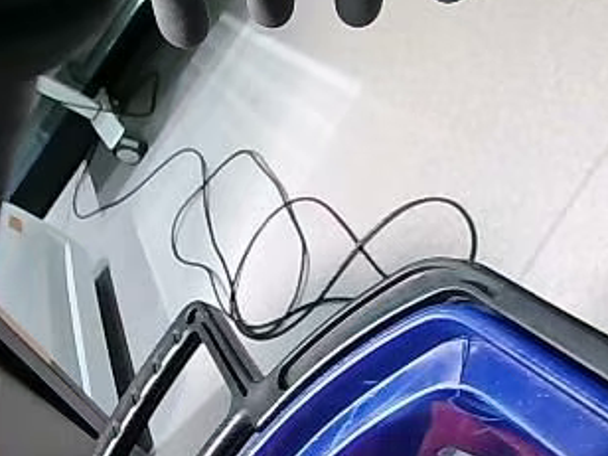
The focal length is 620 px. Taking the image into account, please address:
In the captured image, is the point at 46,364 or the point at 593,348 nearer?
the point at 593,348

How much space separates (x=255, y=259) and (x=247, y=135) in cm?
29.0

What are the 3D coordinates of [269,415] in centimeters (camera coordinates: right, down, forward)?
(-1.5, 7.9, 27.6)

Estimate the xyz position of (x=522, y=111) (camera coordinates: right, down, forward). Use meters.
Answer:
(0.250, -0.135, 0.705)

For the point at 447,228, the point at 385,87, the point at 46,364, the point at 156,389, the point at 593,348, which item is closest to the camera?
the point at 593,348

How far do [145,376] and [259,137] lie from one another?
2.645 feet

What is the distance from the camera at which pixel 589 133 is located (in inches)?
24.88

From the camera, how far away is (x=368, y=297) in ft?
0.849

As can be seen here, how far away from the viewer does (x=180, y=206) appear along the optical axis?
1212mm

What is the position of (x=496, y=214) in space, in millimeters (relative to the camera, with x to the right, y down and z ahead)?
(208, -17, 675)

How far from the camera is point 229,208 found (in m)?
1.081

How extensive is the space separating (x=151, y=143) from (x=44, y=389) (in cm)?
98.2

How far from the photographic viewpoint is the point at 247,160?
1.112 metres

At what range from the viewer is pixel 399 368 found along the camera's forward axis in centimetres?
24.9

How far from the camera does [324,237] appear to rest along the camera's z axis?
0.872 m

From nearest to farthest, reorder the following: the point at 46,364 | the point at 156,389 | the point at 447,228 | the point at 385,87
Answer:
the point at 156,389
the point at 46,364
the point at 447,228
the point at 385,87

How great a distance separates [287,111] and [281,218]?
0.733 ft

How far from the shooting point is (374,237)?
2.669ft

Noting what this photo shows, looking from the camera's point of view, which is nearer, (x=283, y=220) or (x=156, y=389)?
(x=156, y=389)

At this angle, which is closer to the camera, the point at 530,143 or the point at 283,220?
the point at 530,143

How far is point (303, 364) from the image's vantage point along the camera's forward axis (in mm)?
275

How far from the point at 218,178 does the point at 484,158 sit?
0.575 meters

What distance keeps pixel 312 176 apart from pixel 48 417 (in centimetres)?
53.9
